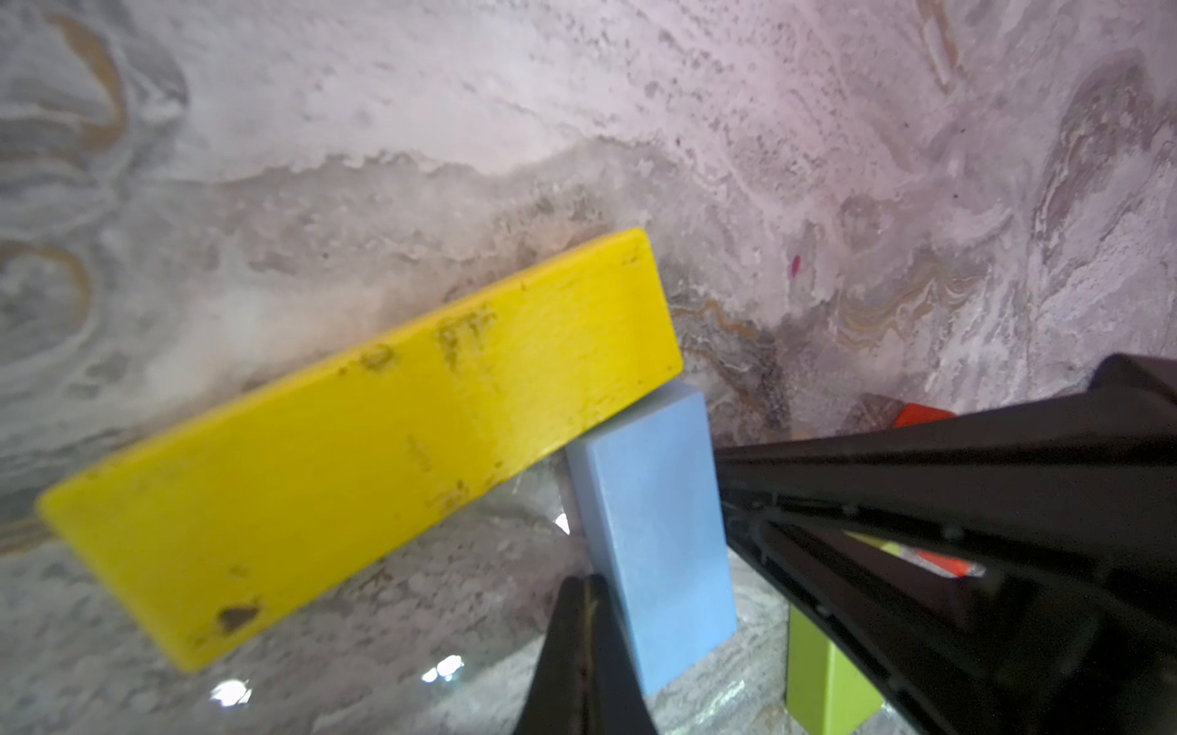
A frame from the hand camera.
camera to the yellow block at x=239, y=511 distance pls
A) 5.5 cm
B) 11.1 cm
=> A)
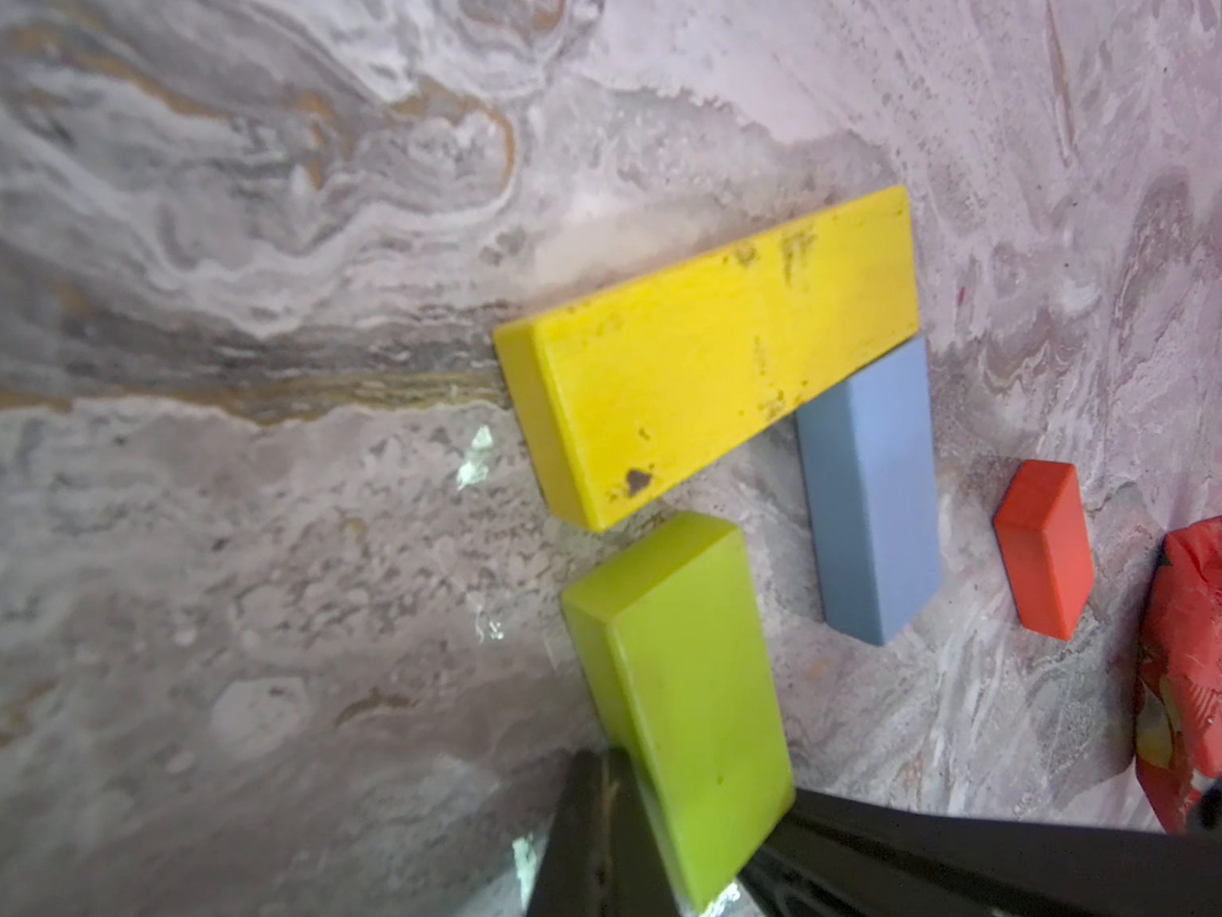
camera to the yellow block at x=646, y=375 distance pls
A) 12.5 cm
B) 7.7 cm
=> B)
